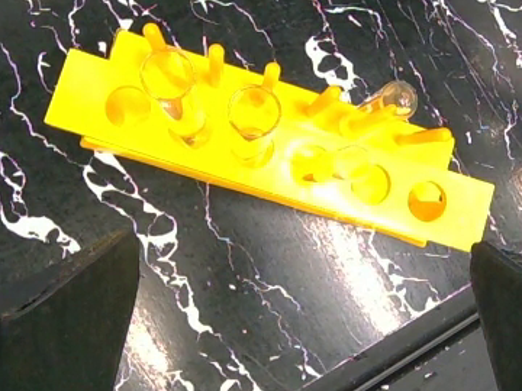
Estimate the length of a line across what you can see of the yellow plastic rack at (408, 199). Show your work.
Real span ≈ 22.7 cm
Edges: (62, 70), (492, 196)
Span in pixels = √((492 − 62)² + (196 − 70)²) = 448 px
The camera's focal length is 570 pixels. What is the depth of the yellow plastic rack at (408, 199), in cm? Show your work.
Depth = focal length × real span ÷ span in pixels = 570 × 22.7 ÷ 448 = 28.9 cm
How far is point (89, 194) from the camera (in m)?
0.356
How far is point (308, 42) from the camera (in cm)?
38.4
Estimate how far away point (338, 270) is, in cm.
37.9
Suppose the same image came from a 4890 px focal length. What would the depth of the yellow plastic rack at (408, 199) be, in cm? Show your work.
Depth = focal length × real span ÷ span in pixels = 4890 × 22.7 ÷ 448 = 247.8 cm
